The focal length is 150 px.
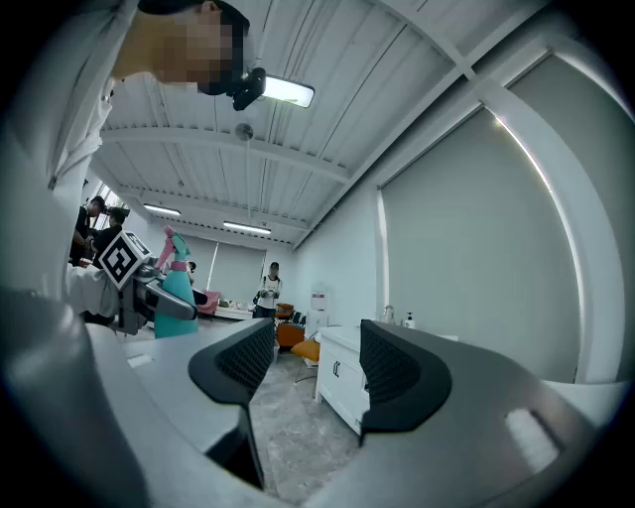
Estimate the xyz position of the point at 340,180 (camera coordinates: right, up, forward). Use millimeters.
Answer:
(318, 1013, 2034)

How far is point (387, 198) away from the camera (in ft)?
5.83

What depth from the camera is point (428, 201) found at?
3.990 feet

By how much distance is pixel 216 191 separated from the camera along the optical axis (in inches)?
106.22

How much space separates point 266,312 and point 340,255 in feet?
5.13

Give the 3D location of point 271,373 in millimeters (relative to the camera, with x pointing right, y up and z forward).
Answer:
(-605, -1579, 1543)

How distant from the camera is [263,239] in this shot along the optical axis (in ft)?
17.29

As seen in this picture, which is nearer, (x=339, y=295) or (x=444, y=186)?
(x=444, y=186)

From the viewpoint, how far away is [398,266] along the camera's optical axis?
4.754 feet

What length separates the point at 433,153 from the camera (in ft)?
3.82

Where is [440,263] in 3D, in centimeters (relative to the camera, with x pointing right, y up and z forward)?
(99.5, -11.0, 102.9)

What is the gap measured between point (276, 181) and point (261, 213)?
46.84 inches

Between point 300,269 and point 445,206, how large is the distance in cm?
402.4

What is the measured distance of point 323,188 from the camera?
2538 millimetres

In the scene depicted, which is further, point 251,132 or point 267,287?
point 267,287

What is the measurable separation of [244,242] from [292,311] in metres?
2.94

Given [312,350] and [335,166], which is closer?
[312,350]

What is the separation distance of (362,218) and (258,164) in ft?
5.90

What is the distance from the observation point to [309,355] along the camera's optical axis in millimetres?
1299

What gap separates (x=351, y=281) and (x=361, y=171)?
4.880 feet

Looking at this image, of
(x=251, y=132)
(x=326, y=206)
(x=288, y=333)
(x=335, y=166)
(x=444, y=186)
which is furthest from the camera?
(x=326, y=206)

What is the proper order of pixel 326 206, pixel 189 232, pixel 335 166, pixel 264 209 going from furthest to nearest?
1. pixel 189 232
2. pixel 264 209
3. pixel 326 206
4. pixel 335 166

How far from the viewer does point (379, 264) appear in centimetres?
156.1
